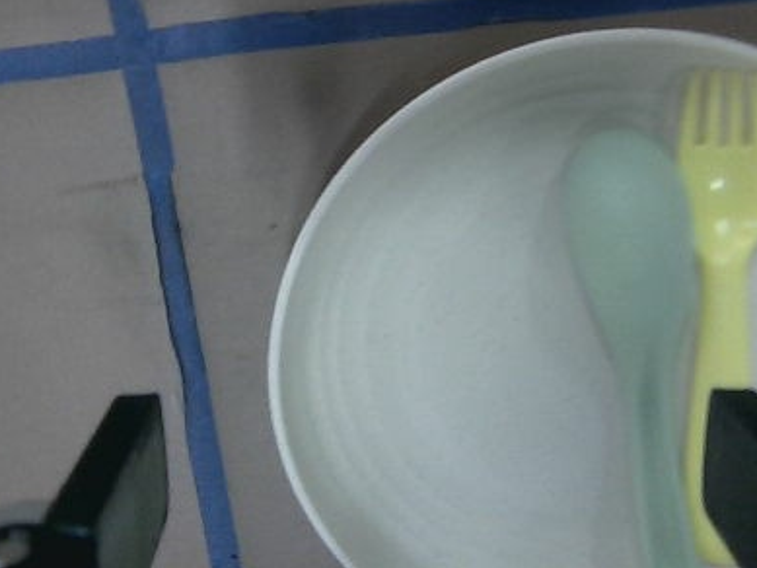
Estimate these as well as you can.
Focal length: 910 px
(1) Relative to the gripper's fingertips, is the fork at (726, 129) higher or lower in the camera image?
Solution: higher
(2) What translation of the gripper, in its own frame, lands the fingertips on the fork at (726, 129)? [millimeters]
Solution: right by 85 mm, then up by 36 mm, then forward by 102 mm
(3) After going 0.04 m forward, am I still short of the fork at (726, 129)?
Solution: yes
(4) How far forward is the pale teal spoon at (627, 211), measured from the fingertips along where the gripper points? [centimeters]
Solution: 11 cm
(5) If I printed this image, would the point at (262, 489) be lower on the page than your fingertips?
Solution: yes
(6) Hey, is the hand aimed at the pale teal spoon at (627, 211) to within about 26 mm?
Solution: no
